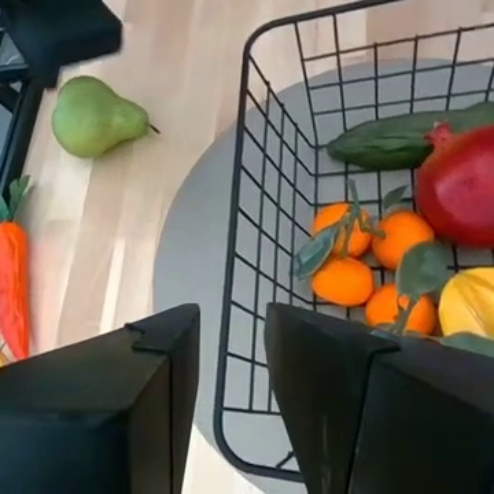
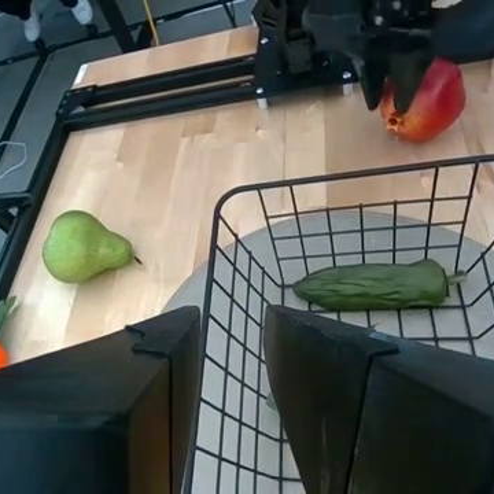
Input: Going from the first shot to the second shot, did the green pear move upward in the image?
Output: no
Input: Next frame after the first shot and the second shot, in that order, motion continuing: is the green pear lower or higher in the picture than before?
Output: lower
